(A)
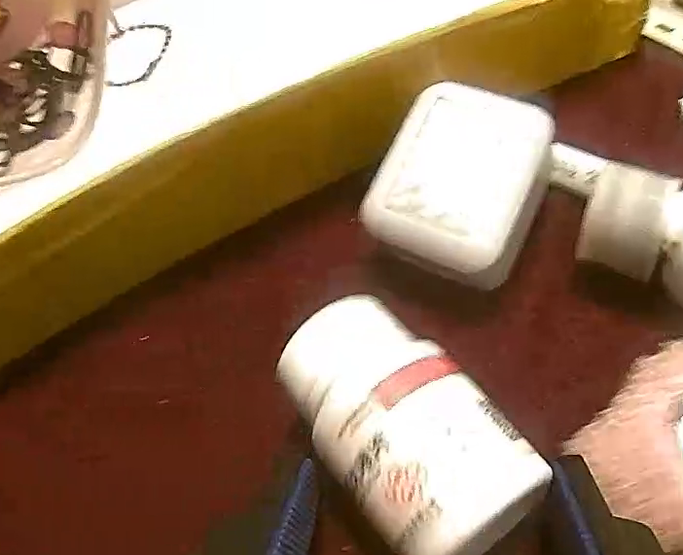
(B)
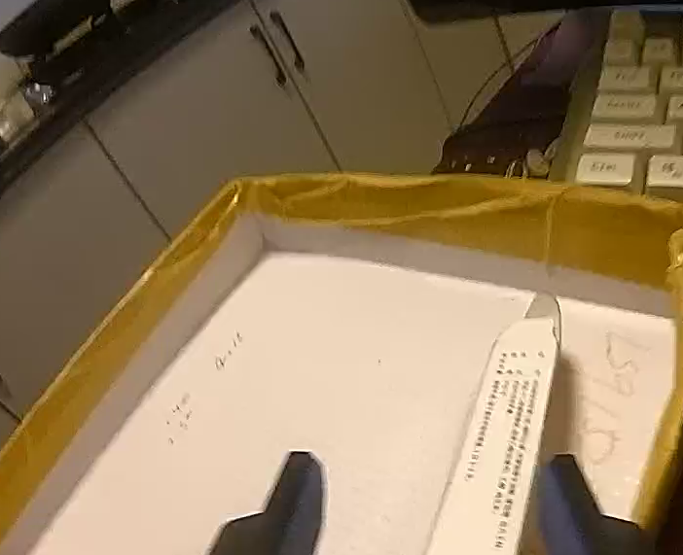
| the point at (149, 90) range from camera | 35.6in |
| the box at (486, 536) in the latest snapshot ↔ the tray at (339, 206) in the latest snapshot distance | 6.8in |
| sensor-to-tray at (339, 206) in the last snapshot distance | 10.4in |
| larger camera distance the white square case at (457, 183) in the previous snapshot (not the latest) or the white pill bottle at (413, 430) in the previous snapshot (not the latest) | The white square case |
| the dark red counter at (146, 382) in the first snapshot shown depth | 6.2in |
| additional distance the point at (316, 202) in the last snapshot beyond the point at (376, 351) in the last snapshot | 1.7in |
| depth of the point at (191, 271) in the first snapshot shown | 7.1in |
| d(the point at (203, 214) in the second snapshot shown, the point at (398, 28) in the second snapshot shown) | 45.5in |
